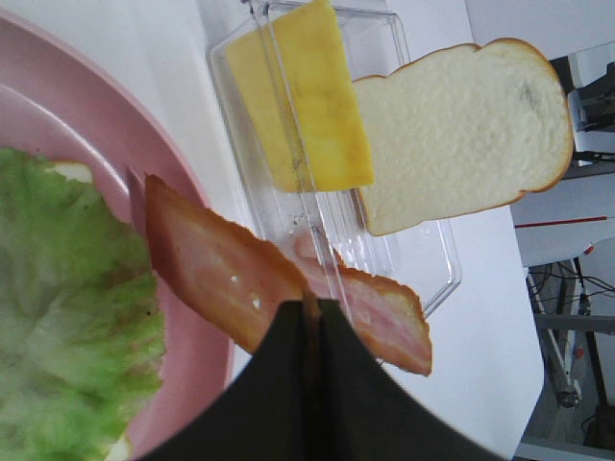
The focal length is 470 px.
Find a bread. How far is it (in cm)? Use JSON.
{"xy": [468, 129], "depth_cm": 28.7}
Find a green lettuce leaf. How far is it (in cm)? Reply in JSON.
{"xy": [82, 322], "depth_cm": 15.9}
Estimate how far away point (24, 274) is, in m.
0.144
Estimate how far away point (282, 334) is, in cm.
9.7
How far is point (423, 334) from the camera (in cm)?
19.7
